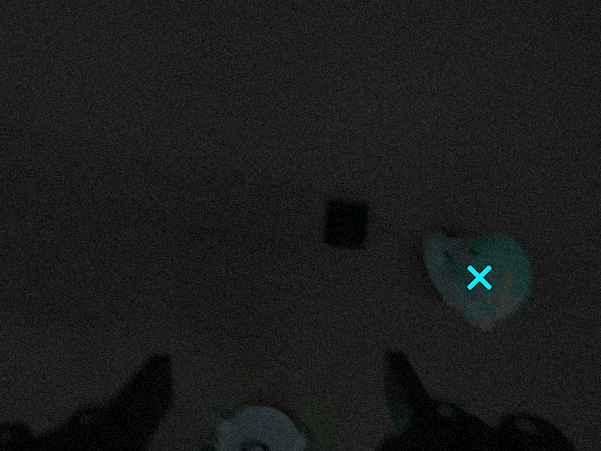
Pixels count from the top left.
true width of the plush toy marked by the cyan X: 15.2 cm
